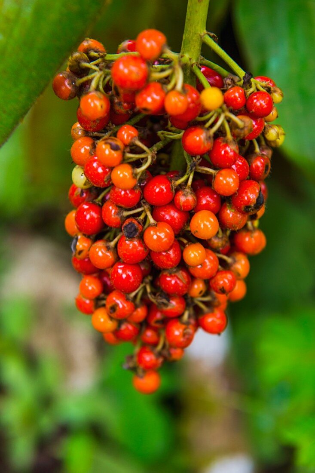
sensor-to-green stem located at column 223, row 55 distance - 15.0 cm
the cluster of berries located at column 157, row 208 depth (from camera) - 15.7 cm
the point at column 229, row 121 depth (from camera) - 14.9 cm
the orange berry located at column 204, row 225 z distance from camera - 15.4 cm
